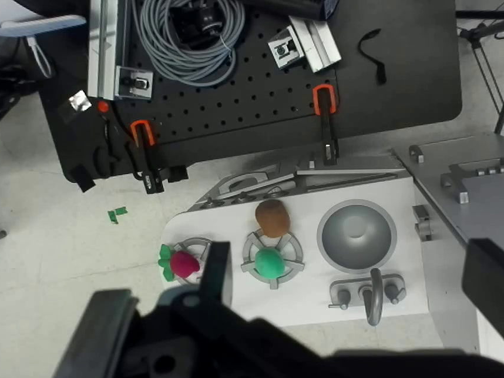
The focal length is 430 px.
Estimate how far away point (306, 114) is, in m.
0.60
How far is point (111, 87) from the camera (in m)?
0.62
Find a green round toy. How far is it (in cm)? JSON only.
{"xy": [269, 262], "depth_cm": 85.8}
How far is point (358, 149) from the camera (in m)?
1.29
